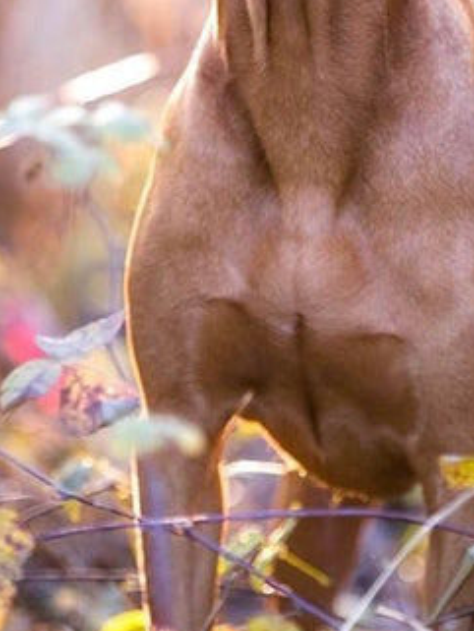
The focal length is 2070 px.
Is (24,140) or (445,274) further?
(24,140)

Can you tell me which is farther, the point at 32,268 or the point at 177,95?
the point at 32,268

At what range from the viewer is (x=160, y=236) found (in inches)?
155

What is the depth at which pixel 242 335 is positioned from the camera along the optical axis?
393cm

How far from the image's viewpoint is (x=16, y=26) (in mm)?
9295

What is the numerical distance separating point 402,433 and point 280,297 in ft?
1.25

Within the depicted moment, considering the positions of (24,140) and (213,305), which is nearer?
(213,305)

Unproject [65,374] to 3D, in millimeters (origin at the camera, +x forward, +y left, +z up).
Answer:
(3953, 324, -111)

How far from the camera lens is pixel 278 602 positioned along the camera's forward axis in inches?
188

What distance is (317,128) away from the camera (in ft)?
13.0

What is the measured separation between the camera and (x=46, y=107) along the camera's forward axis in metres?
4.34

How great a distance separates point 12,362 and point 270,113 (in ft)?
6.17

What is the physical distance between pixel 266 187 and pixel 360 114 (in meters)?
0.23

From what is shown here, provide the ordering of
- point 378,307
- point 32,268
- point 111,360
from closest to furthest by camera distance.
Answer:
point 378,307, point 111,360, point 32,268

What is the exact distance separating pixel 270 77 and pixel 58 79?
16.3 ft

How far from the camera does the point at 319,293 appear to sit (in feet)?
12.6

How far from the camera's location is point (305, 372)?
156 inches

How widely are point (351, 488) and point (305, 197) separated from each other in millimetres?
705

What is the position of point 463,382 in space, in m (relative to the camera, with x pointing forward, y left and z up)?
(3.88, -0.42, -0.12)

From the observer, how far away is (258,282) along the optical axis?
3.88m

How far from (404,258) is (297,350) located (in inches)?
10.5

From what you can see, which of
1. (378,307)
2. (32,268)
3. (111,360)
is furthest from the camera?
(32,268)

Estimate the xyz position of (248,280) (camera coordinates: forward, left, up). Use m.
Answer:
(3.88, -0.02, 0.07)
